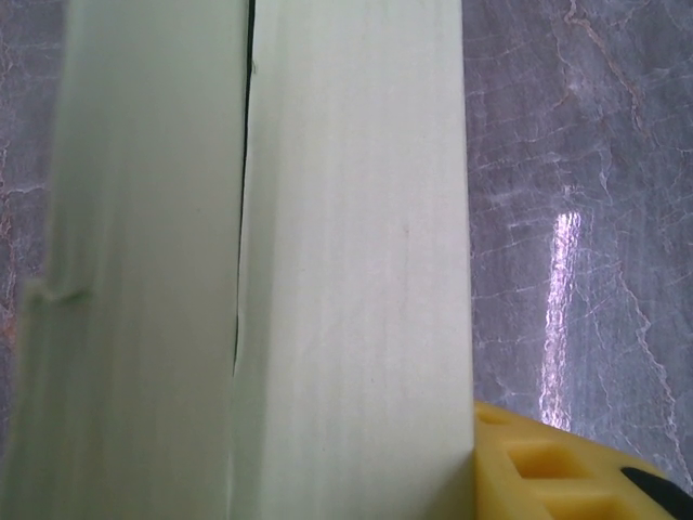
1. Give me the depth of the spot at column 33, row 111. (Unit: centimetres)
19.0 centimetres
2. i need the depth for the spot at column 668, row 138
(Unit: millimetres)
181 millimetres
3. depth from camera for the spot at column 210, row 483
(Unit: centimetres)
6.1 centimetres
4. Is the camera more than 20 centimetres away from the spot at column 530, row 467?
nope
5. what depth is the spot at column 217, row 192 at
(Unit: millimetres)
72 millimetres
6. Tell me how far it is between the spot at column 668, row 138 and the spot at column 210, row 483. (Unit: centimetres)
21.7 centimetres
